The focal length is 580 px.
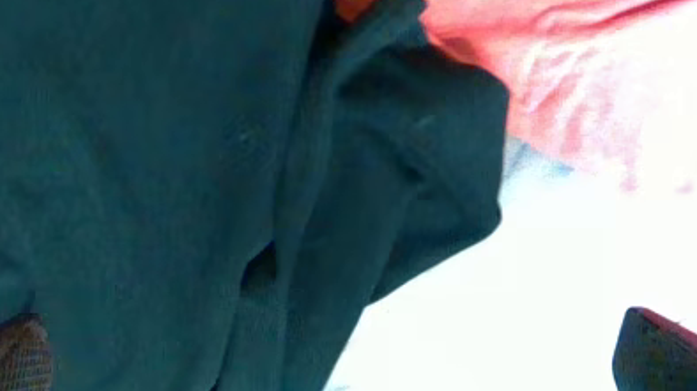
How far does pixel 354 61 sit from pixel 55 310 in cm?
23.7

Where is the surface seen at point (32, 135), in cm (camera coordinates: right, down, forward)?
(-17.5, -3.3, 31.0)

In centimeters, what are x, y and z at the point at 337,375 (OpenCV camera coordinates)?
(-0.7, 10.4, 34.2)

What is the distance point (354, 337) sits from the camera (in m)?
0.333

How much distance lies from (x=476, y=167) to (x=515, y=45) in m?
0.063

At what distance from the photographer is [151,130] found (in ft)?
0.986

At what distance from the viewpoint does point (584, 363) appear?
32.7cm

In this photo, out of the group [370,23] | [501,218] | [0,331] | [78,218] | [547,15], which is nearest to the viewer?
[0,331]

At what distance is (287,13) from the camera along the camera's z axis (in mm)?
266

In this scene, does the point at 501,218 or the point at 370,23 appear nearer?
the point at 370,23

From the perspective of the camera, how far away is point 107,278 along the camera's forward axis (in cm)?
33.3

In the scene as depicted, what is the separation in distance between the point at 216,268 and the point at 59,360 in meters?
0.125

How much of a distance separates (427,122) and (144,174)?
0.158m

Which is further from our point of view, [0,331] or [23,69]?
[23,69]

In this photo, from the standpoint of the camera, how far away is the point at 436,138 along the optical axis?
0.866 feet

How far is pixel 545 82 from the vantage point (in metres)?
0.280

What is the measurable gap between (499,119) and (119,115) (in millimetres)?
196

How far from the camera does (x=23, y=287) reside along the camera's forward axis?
1.116ft

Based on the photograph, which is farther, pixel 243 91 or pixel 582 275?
pixel 582 275

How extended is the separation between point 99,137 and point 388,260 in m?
0.169

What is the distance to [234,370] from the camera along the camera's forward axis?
335mm

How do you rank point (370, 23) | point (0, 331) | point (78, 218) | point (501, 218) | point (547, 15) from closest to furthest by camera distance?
1. point (0, 331)
2. point (370, 23)
3. point (547, 15)
4. point (501, 218)
5. point (78, 218)

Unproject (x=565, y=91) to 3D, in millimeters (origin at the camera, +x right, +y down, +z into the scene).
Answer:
(106, -51, 281)
